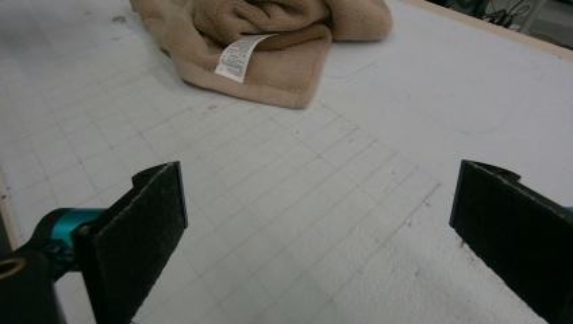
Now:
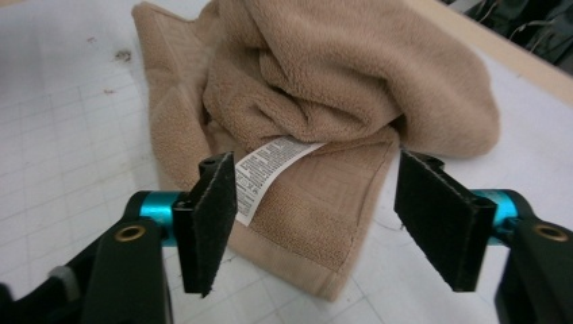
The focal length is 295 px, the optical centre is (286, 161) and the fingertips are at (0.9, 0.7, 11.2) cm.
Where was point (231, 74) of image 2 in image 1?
out of view
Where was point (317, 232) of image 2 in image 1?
[288, 76]
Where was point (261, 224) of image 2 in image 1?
[251, 79]
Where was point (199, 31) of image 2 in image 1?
out of view
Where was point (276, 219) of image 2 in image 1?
[260, 73]
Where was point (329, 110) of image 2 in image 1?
[281, 7]
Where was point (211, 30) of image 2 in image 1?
out of view
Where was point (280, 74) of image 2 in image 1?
out of view
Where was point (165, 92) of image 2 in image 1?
[164, 26]
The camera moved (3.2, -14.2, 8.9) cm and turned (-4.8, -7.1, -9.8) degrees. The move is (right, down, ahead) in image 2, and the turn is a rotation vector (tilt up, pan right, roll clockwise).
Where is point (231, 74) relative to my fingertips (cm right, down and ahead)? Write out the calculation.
Match in image 1: out of view, so can't triangulate
Depth ~ 20.6 cm
Right of the camera = (x - centre x) * depth / focal length = (231 - 286) * 20.6 / 295 = -3.8 cm
Down from the camera = (y - centre y) * depth / focal length = (74 - 161) * 20.6 / 295 = -6.1 cm
From the fingertips = (right, down, depth) - fingertips = (-3.8, -6.1, 20.6) - (0.9, 0.7, 11.2) = (-4.7, -6.8, 9.4) cm
Between the fingers? no
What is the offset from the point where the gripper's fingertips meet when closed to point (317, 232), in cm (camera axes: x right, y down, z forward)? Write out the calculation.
Match in image 1: (288, 76)
Lens distortion: small
Without the rotation = (288, 76) rotated by (4.8, 7.1, 9.8) degrees = (342, 52)
Shift in y = 52 - 232 = -180 px
Pixels from centre = 52 - 161 = -109 px
Depth = (focal length * move down - pixels from centre * move ahead) / shift = (295 * (-14.2) - (-109) * 8.9) / (-180) = (-4189 - (-970.1)) / (-180) = -3218.9 / (-180) = 17.9 cm
Right of the camera = (x - centre x) * depth / focal length = (317 - 286) * 17.9 / 295 = 1.9 cm
Down from the camera = (y - centre y) * depth / focal length = (232 - 161) * 17.9 / 295 = 4.3 cm
From the fingertips = (right, down, depth) - fingertips = (1.9, 4.3, 17.9) - (0.9, 0.7, 11.2) = (1.0, 3.6, 6.7) cm
Between the fingers? no
